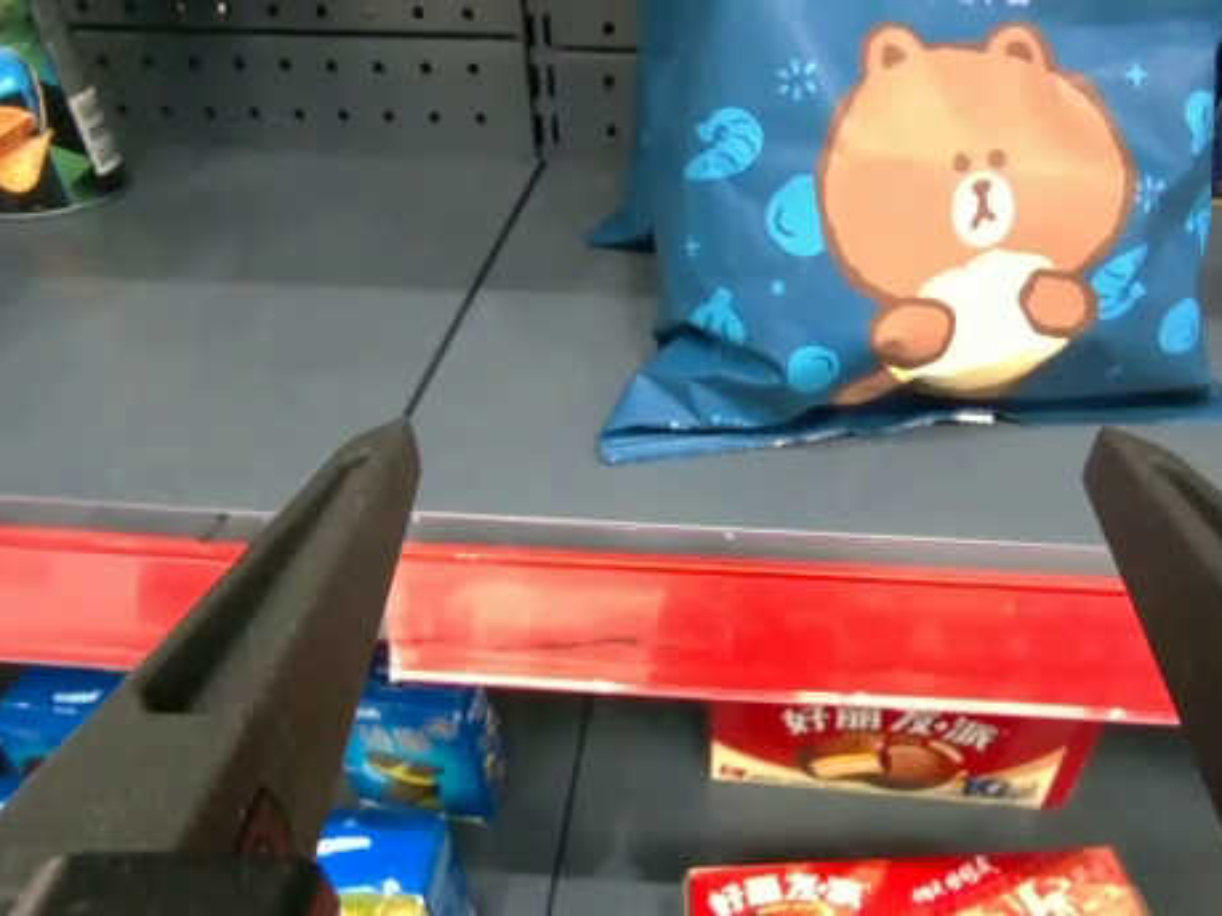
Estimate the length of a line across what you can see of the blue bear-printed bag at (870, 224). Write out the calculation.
True span ≈ 21.2 cm
Endpoints: (594, 232), (1209, 216)
Span in pixels = √((1209 − 594)² + (232 − 216)²) = 615 px
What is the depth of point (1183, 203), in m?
0.226
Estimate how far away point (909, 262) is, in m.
0.212
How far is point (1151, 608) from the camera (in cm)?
10.7
